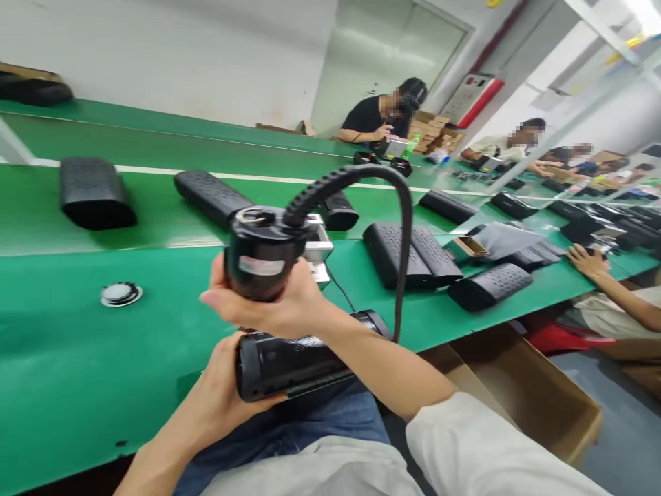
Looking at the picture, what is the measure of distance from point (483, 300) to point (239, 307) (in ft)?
2.011

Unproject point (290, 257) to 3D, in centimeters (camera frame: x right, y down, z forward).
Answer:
(-2.2, 0.7, 12.0)

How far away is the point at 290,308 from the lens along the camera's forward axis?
0.161 m

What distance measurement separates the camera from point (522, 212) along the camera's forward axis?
133.8cm

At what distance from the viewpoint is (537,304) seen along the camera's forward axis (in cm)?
70.6

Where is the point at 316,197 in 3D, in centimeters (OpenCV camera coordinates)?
(-0.6, -2.8, 8.9)

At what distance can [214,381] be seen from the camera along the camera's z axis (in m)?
0.261

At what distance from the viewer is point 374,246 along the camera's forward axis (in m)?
0.584

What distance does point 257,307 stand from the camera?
0.143 m

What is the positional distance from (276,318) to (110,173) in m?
0.641

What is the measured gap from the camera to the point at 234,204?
49.3 cm

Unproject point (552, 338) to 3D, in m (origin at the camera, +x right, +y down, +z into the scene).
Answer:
(1.297, 0.706, 1.305)

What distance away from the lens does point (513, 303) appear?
0.663m

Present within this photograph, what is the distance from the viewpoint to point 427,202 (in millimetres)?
1008

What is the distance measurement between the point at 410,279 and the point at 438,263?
0.321ft

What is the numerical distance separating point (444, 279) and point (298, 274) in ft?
1.716

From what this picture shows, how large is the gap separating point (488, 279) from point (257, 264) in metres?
0.642

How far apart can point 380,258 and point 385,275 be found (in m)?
0.060
